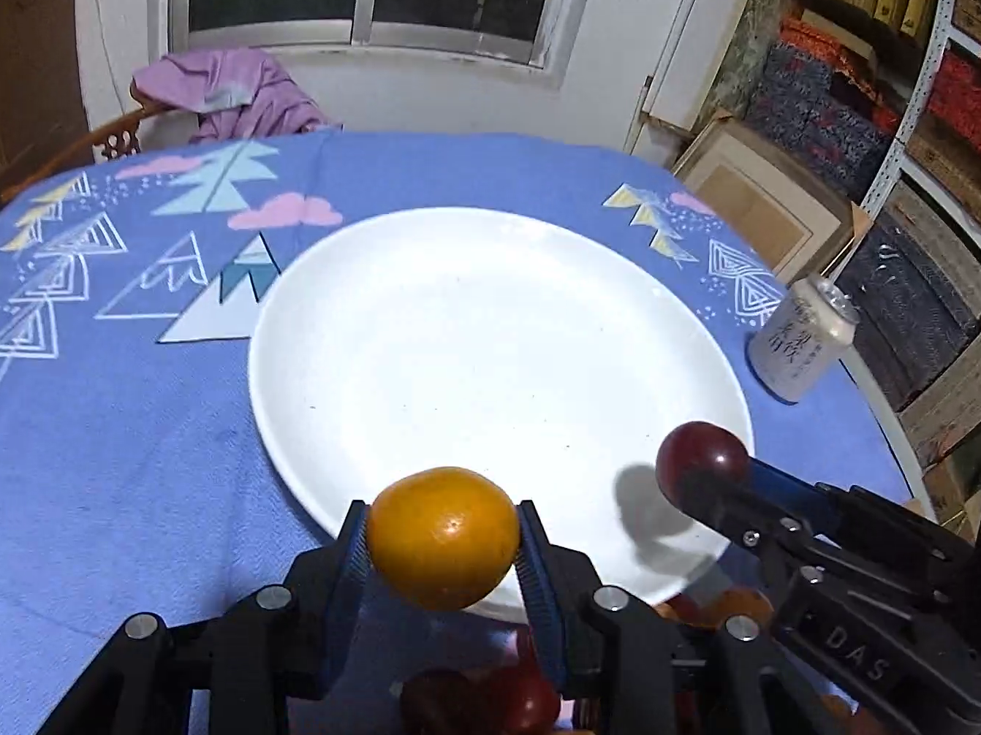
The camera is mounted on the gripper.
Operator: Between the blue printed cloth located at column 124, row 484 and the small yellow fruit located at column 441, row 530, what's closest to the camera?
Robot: small yellow fruit
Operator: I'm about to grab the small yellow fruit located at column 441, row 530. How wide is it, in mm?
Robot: 34
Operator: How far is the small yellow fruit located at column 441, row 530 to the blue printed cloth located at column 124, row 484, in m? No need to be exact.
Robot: 0.16
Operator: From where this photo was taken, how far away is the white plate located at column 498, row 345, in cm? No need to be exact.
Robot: 25
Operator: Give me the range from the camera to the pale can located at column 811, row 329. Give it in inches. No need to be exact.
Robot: 9
